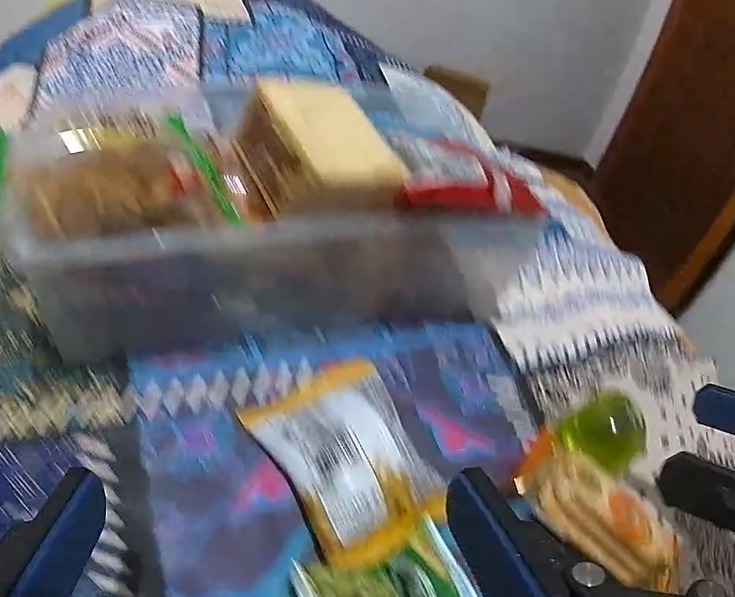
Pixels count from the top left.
In terms of distance to the camera, between point x=231, y=296 and point x=318, y=588 the larger belongs to point x=231, y=296.
Point x=176, y=76 has a depth from the camera of 43.8 centimeters.
The depth at point x=602, y=265 is 37.5 centimeters.
Straight-line distance, point x=550, y=586 to point x=491, y=162: 20.5 centimeters.
Point x=491, y=162 sits 23.3 centimeters from the camera.
